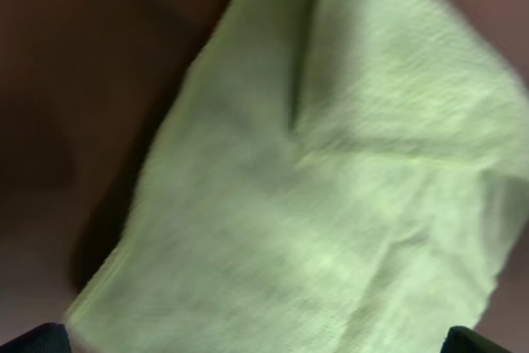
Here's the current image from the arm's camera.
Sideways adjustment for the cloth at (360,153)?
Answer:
54 millimeters to the right
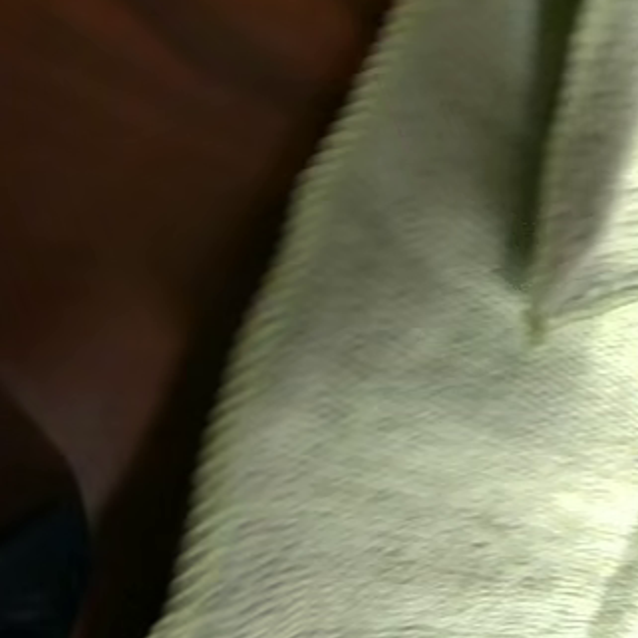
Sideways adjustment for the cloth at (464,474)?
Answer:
19 millimeters to the right
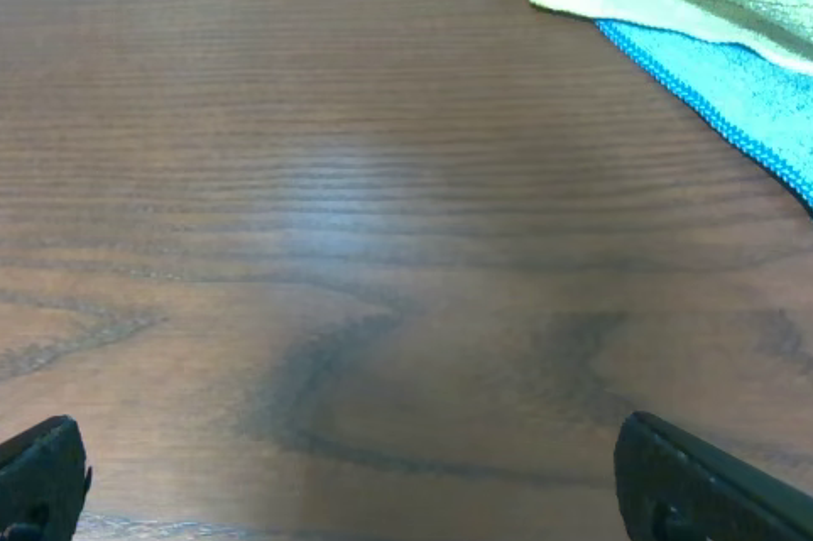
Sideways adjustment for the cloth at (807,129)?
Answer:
183 millimeters to the right
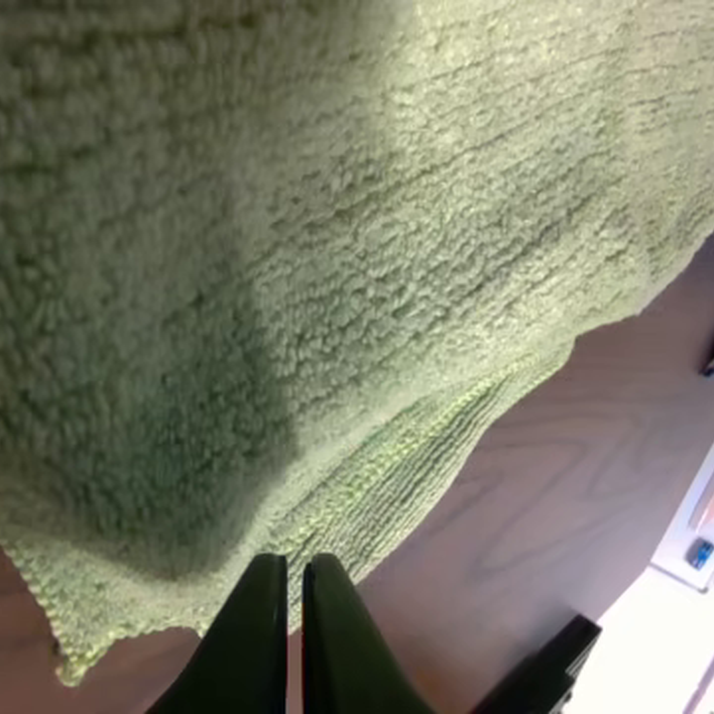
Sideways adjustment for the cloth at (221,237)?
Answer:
7 millimeters to the left
